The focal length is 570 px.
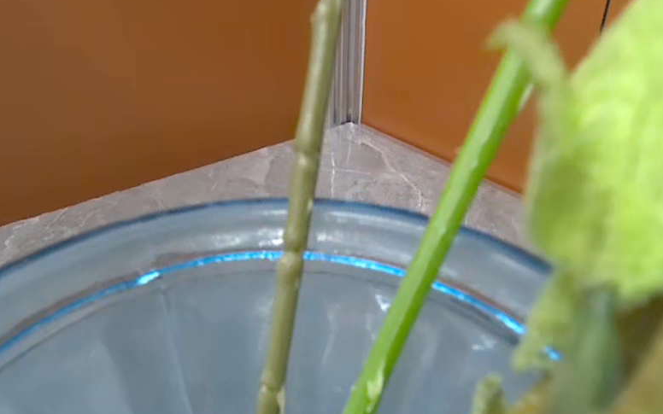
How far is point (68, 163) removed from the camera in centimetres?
64.9

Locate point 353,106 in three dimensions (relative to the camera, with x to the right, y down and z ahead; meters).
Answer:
(0.028, -0.126, 0.846)

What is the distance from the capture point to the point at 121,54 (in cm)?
65.2

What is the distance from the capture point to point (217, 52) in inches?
28.43

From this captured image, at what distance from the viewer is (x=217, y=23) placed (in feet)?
2.334

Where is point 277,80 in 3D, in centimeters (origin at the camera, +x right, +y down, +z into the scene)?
(-7.4, -14.9, 78.7)

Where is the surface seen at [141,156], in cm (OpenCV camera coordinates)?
(-23.1, -5.2, 70.1)

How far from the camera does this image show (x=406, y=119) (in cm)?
78.3

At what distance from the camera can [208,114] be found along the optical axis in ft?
2.425

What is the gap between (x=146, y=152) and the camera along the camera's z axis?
703mm

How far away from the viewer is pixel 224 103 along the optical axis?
750mm

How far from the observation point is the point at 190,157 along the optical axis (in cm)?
74.1
